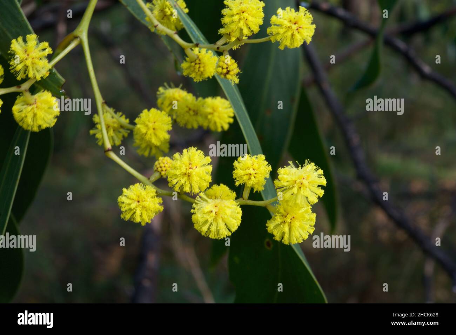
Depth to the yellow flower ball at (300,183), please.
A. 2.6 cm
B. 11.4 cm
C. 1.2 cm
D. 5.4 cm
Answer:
B
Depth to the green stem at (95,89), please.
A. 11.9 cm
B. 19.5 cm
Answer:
A
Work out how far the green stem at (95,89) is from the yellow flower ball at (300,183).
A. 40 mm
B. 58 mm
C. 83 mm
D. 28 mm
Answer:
A
